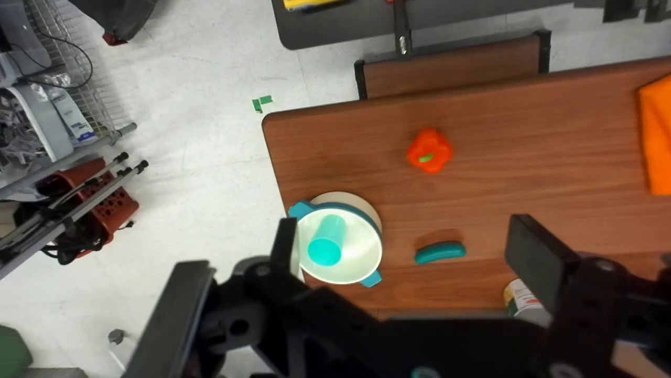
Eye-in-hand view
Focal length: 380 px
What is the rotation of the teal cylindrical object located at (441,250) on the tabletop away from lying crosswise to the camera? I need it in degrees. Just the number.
26
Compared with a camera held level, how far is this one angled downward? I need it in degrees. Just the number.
60
